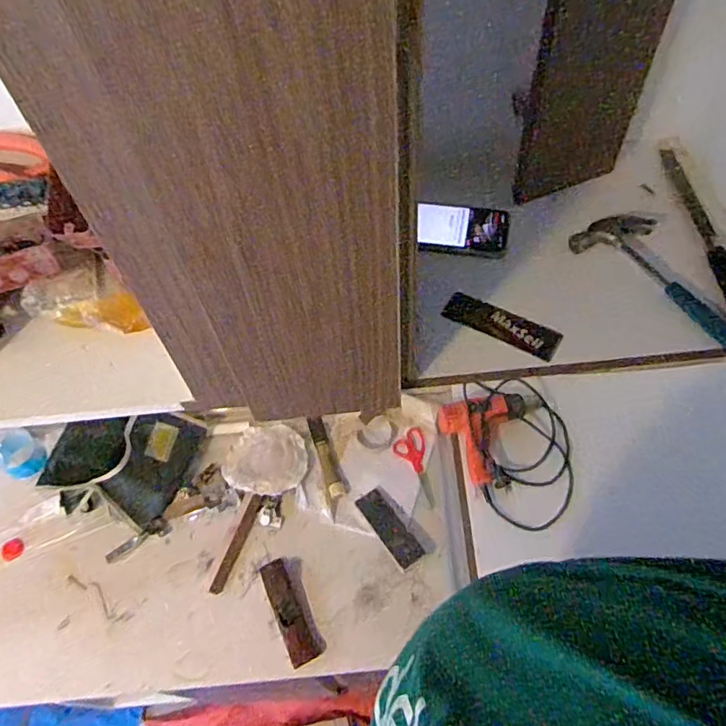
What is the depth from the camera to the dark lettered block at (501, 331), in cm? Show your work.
Edges: (447, 301), (557, 349)
Real size parallel to the image plane ≈ 13.7 cm
Size in the image = √((557 - 447)² + (349 - 301)²) = 120 px
Focal length ≈ 560 px
Depth = focal length × real size / size in the image = 560 × 13.7 / 120 = 63.9 cm
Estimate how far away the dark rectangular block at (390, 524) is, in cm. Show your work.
Edges: (366, 493), (415, 562)
Real size parallel to the image plane ≈ 16.8 cm
Size in the image = √((415 - 366)² + (562 - 493)²) = 85 px
Depth = focal length × real size / size in the image = 560 × 16.8 / 85 = 110.7 cm
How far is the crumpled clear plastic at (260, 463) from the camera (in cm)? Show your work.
Edges: (222, 465), (309, 465)
Real size parallel to the image plane ≈ 18.9 cm
Size in the image = 309 - 222 = 87 px
Depth = focal length × real size / size in the image = 560 × 18.9 / 87 = 121.7 cm
